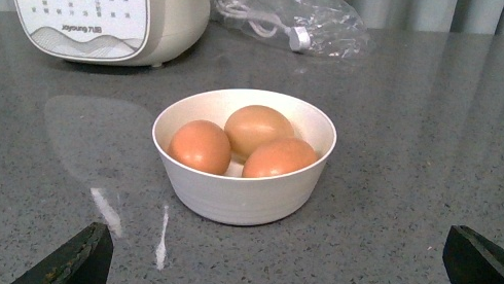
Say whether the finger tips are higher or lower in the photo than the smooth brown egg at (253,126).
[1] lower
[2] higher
[1]
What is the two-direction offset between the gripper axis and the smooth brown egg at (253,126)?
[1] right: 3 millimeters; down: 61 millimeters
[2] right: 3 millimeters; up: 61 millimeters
[1]
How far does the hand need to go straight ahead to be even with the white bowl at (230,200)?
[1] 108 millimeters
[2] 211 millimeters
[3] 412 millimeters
[1]
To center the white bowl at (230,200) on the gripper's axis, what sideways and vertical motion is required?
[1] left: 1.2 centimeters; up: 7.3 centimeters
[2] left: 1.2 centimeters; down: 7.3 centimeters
[2]
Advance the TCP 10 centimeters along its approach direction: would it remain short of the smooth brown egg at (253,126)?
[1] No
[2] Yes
[2]
